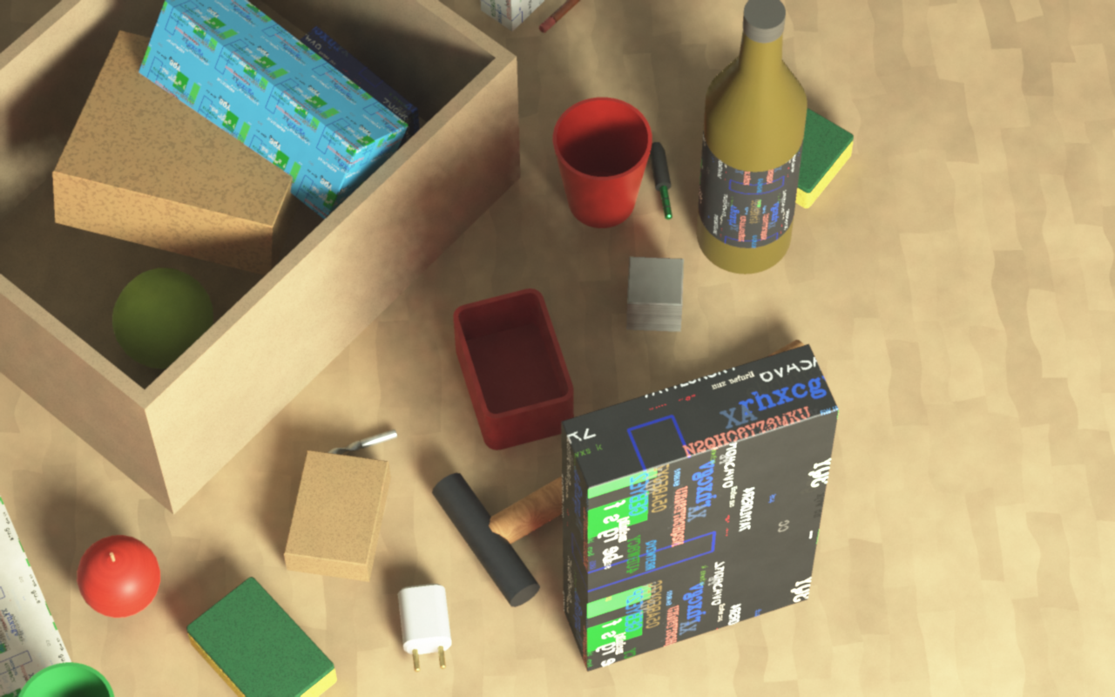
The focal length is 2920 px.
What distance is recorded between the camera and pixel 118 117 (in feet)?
7.223

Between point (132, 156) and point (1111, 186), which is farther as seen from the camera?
point (1111, 186)

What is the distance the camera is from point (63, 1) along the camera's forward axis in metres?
2.241

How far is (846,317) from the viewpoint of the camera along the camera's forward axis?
90.38 inches

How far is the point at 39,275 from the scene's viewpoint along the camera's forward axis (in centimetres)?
231.6

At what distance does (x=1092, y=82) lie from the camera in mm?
2403

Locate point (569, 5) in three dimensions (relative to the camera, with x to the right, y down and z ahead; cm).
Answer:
(1.0, -28.6, 243.6)

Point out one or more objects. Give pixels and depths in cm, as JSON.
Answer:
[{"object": "bin", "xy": [513, 368], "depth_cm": 227.2}, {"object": "cube", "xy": [655, 294], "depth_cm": 225.8}]

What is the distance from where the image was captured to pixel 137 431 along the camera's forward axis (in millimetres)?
2122

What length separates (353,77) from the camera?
7.603 ft

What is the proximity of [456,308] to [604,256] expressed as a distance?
0.148 metres

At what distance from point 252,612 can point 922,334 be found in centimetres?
57.0

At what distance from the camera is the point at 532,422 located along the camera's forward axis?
2216mm

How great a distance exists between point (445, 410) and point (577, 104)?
26.3cm

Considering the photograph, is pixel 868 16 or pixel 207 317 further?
pixel 868 16

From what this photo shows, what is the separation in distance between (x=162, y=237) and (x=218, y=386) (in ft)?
0.430

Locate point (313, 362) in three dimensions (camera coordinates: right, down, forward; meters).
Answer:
(-0.189, 0.011, 2.253)
